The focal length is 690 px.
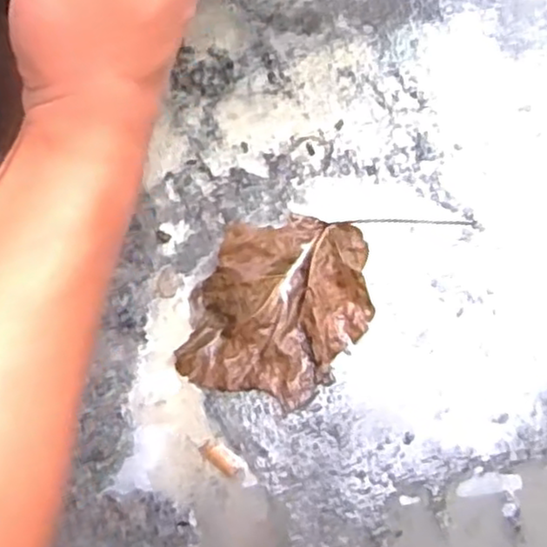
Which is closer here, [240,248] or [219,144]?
[240,248]

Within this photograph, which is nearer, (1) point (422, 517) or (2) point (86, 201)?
(2) point (86, 201)

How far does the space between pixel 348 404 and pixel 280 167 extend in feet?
0.68

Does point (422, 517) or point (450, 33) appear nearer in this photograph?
point (422, 517)

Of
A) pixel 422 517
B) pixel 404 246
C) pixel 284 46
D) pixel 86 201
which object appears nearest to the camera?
pixel 86 201

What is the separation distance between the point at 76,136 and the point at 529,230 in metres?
0.41

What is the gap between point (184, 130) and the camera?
1.987ft

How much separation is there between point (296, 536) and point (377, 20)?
0.44 metres

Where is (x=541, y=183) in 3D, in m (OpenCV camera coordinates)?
(0.224, -0.076, 0.571)

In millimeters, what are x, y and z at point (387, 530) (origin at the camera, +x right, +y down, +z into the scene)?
(84, 189, 502)

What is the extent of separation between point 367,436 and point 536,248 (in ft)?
0.68

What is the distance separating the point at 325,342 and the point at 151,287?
14.7 cm

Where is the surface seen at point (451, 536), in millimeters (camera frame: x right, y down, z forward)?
(130, 191, 495)

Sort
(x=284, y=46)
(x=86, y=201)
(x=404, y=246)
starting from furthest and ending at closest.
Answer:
(x=284, y=46) → (x=404, y=246) → (x=86, y=201)

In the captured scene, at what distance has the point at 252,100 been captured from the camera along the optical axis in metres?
0.61

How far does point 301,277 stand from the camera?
0.56 meters

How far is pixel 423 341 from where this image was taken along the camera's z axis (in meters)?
0.54

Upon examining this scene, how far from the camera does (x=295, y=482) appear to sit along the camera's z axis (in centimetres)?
51.5

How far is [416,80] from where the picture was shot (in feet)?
1.98

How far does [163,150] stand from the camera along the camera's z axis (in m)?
0.60

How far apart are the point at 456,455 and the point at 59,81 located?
0.39 meters

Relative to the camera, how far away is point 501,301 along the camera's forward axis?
0.55 meters

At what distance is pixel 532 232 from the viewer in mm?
560
